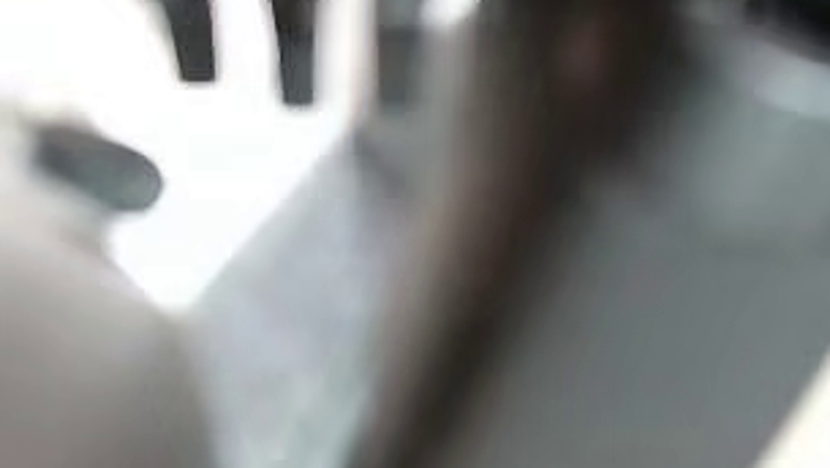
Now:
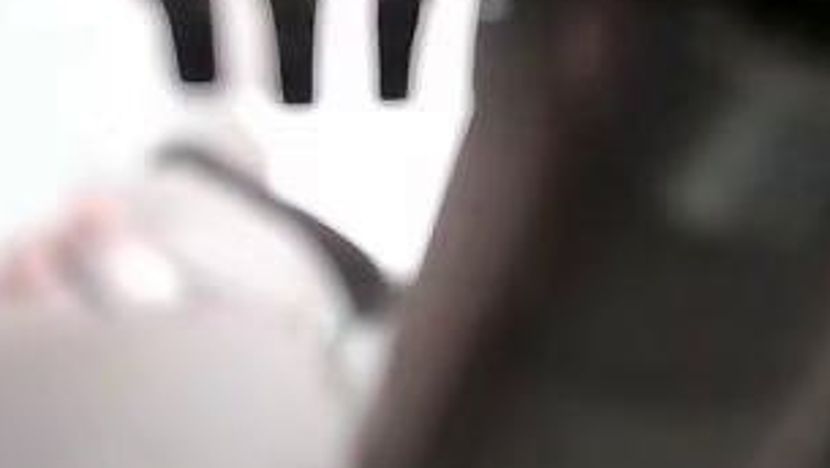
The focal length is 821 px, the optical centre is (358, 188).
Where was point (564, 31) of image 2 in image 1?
on the gripper
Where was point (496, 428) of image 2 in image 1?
on the gripper
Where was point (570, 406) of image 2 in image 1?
on the gripper
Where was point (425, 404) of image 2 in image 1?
on the gripper
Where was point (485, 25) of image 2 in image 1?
on the gripper
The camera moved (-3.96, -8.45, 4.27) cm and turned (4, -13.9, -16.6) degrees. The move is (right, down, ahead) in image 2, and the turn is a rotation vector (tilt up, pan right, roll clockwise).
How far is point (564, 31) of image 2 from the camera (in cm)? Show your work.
Match in image 1: it moves with the camera, so can't triangulate
Estimated depth ≈ 5.6 cm
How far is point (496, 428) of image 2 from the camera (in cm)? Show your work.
Match in image 1: it moves with the camera, so can't triangulate
Estimated depth ≈ 7.5 cm
